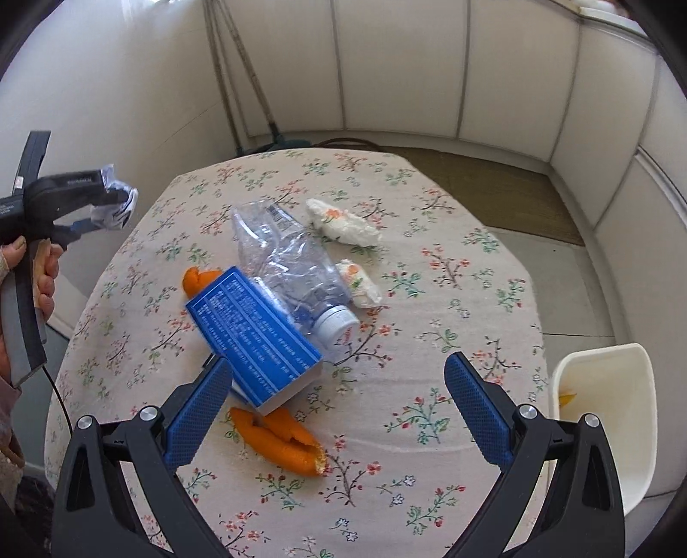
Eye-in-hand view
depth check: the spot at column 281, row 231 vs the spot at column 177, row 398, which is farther spot at column 281, row 231
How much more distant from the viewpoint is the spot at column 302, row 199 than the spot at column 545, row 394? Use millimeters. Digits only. 154
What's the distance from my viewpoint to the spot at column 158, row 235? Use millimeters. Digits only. 331
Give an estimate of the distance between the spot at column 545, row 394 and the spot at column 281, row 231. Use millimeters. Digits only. 296
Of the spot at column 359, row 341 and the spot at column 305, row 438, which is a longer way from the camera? spot at column 359, row 341
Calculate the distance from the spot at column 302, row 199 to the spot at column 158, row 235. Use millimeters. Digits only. 231
